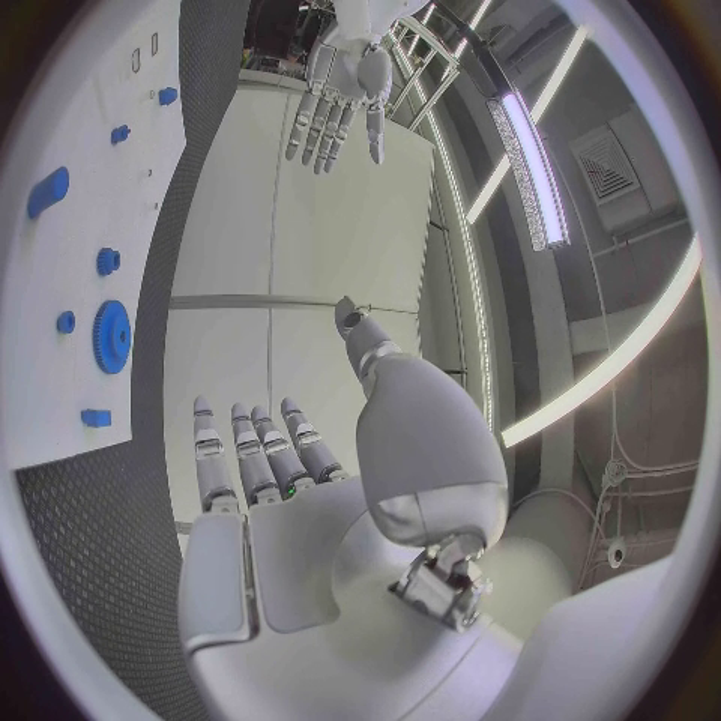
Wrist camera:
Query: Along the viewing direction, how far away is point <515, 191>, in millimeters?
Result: 1350 mm
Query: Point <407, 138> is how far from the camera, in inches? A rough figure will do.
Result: 37 in
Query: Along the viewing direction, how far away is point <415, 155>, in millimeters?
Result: 995 mm
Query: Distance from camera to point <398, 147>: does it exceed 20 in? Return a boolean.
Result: true
